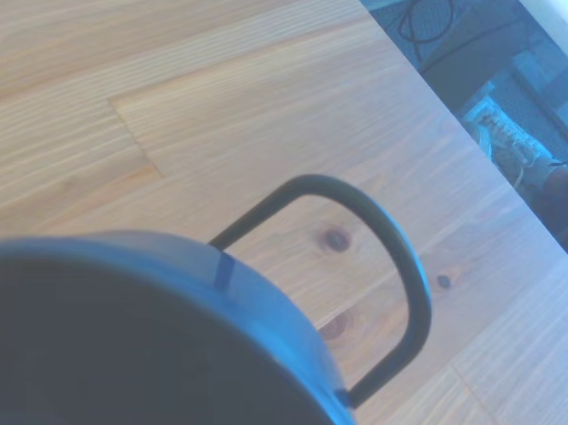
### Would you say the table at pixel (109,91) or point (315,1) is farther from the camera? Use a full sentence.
For the table at pixel (109,91) versus point (315,1), the deeper object is point (315,1).

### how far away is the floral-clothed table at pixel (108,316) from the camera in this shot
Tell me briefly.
No floral-clothed table in view, so I can't say.

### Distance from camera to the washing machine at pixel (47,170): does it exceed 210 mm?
This photo doesn't show any washing machine.

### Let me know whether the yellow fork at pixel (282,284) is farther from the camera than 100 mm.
The camera can't see the yellow fork from here.

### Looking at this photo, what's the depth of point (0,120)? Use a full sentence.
The distance from the camera to point (0,120) comes out to 251 mm.

